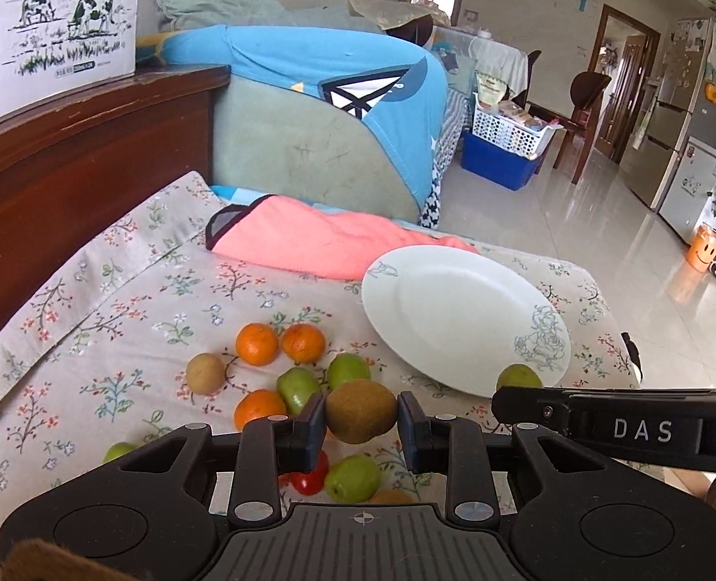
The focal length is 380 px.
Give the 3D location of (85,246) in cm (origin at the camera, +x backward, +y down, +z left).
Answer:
(-29.5, -4.6, 26.3)

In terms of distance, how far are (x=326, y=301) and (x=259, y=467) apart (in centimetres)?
26.5

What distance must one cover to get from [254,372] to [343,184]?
323 mm

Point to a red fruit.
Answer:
(310, 479)

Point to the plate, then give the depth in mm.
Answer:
[461, 316], 341 mm

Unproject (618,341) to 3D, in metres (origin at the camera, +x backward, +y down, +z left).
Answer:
(-0.359, 0.056, -0.302)

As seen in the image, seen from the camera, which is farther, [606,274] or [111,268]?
[606,274]

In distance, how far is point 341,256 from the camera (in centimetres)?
36.8

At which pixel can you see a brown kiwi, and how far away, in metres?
(360, 410), 0.135 metres

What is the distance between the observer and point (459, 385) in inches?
10.22

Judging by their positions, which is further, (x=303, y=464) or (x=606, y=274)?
(x=606, y=274)

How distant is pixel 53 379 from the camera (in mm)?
217

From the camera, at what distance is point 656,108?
2.31 metres

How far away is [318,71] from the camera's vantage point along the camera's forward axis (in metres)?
0.42

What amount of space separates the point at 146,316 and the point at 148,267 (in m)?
0.08

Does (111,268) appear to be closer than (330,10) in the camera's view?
Yes

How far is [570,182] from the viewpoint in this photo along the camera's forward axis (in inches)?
86.22

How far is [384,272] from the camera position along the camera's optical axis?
0.36 metres

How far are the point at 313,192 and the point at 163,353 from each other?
1.094 ft

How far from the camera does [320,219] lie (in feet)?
1.31
